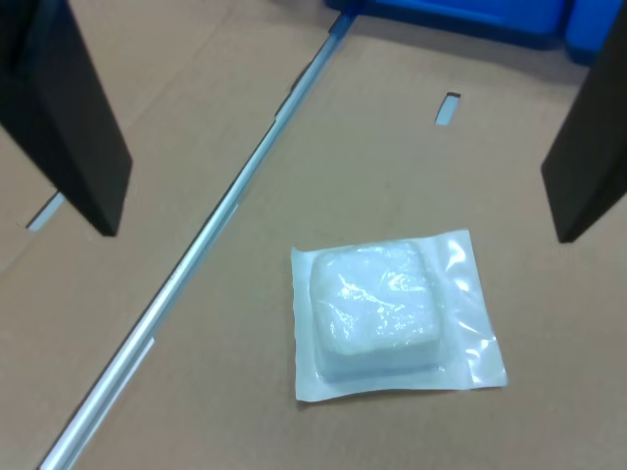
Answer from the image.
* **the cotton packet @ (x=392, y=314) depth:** 0.240 meters
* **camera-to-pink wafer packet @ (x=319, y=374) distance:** not in the image
